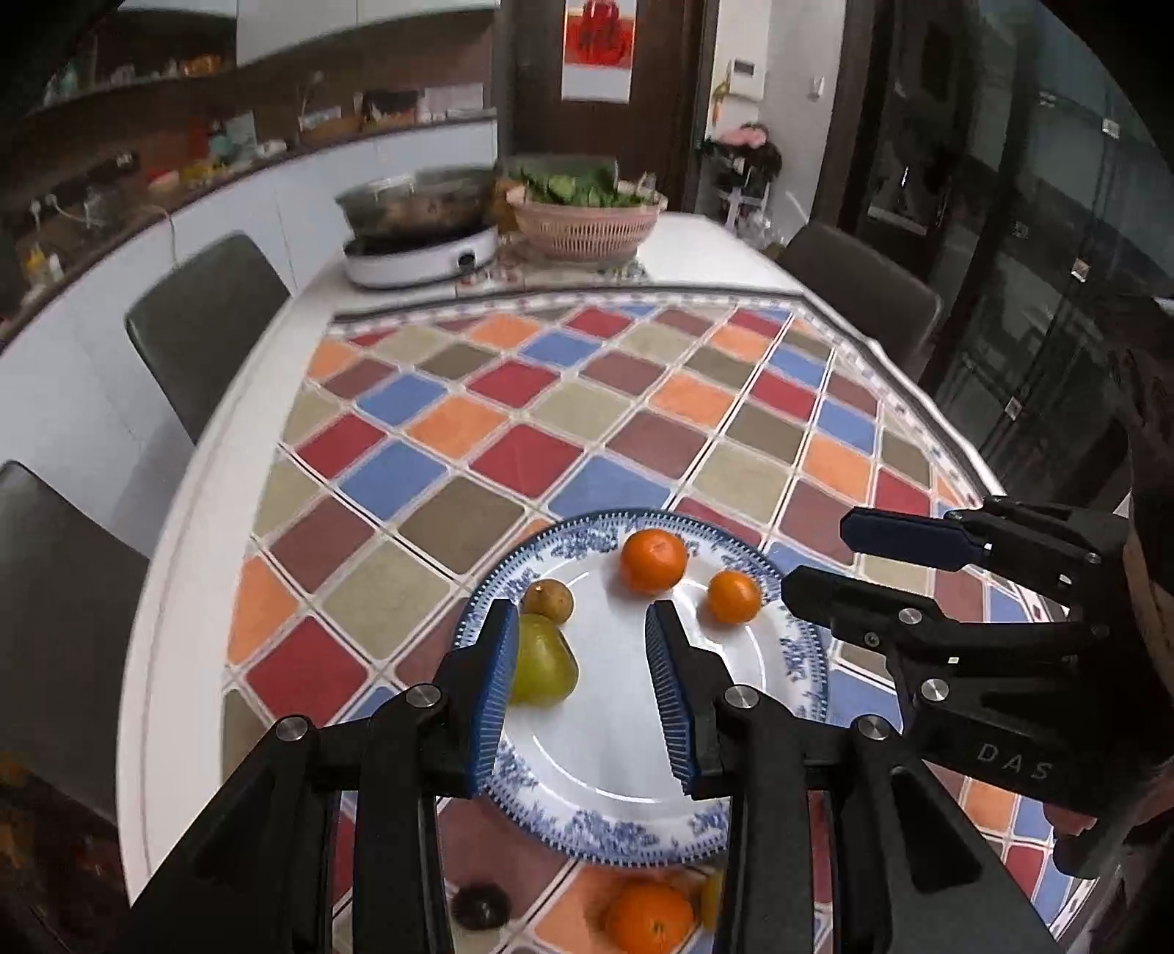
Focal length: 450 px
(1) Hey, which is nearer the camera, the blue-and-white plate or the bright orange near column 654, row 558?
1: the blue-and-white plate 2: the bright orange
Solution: 1
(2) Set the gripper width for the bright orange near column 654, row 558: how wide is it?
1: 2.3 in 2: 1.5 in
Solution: 2
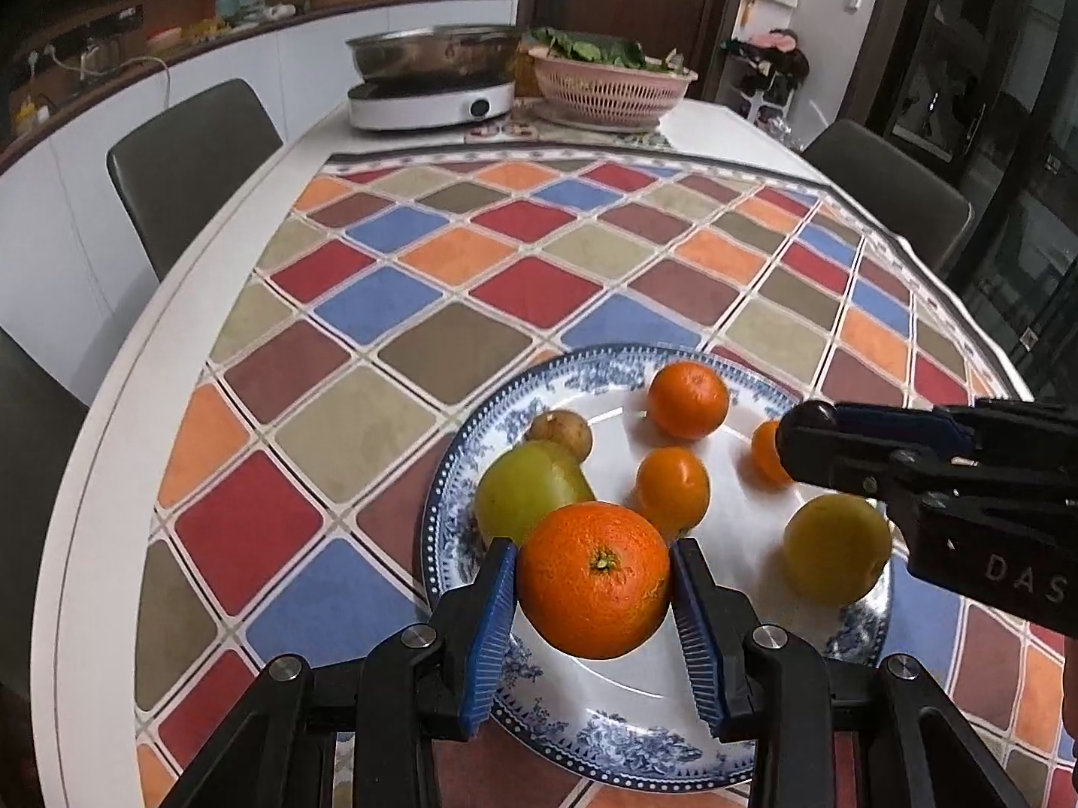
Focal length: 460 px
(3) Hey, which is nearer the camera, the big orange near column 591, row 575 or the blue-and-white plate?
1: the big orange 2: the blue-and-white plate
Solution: 1
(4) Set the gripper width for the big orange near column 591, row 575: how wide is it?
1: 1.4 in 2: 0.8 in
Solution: 1
